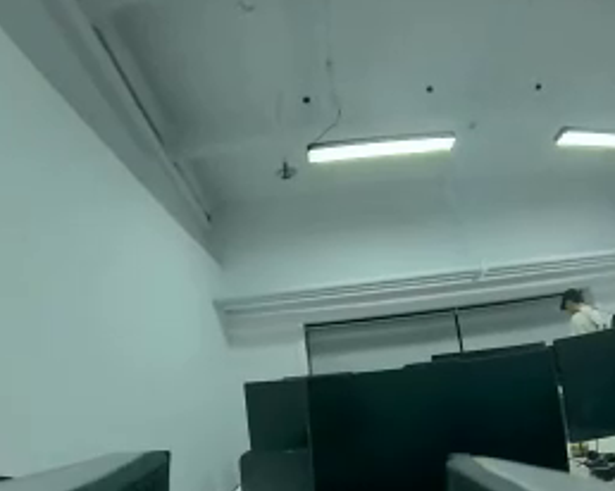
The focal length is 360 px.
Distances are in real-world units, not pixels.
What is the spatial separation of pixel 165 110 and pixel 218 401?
2.649 m

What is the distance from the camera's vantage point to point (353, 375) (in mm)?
710

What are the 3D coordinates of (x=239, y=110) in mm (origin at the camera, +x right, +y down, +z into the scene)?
(-588, -1190, 3067)

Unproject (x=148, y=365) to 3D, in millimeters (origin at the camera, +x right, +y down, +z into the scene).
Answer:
(-949, 708, 1959)

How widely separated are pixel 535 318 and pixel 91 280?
14.614ft

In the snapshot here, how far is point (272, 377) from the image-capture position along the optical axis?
3685 millimetres

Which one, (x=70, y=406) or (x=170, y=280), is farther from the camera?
(x=170, y=280)

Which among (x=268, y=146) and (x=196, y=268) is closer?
(x=196, y=268)

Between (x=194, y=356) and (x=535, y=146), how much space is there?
408.5 centimetres

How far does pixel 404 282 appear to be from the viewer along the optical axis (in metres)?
3.530

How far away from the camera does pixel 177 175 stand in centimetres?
324.8

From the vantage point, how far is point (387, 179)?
4056mm

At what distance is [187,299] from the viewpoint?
2762 mm

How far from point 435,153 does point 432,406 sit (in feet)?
11.481

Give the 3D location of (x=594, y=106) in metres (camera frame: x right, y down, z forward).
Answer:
(2.915, -1.482, 3.056)

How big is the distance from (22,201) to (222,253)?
2.924m

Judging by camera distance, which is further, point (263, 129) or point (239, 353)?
point (239, 353)

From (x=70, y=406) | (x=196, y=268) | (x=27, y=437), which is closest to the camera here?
(x=27, y=437)

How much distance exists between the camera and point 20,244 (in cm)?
112.1

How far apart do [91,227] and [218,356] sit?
2043 millimetres

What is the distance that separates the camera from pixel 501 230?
3.858m

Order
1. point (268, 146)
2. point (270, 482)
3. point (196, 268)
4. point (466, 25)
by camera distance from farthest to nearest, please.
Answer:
point (268, 146)
point (196, 268)
point (466, 25)
point (270, 482)

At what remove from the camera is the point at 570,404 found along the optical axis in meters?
1.001
